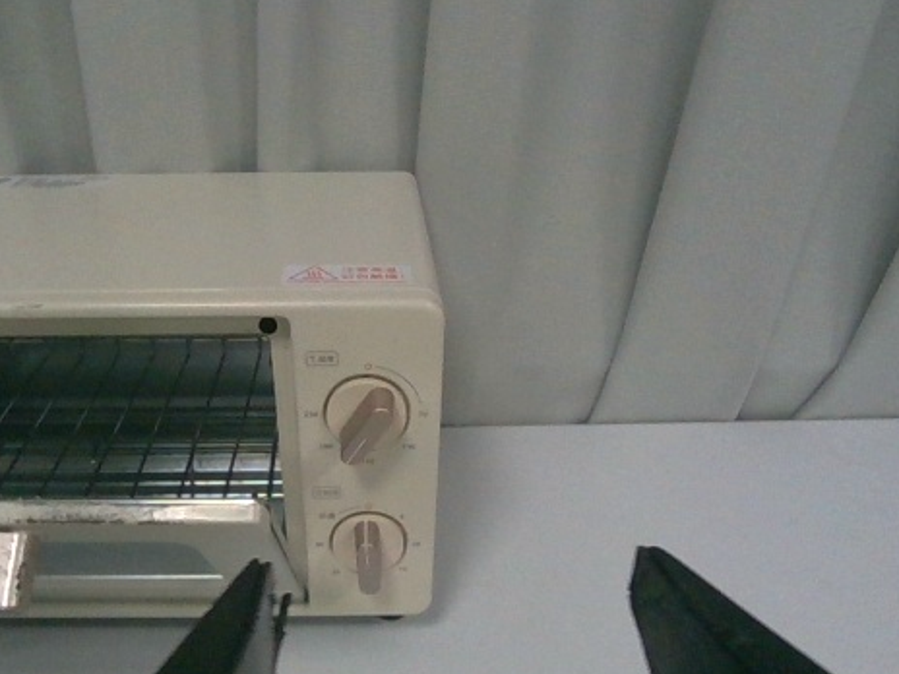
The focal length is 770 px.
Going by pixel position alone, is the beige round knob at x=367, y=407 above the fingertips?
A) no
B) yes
B) yes
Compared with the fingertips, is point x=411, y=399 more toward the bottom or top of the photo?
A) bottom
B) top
B) top
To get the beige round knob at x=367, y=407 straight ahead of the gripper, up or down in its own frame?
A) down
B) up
A) down
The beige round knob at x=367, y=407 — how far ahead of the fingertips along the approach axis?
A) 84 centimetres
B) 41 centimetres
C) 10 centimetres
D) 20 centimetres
D) 20 centimetres
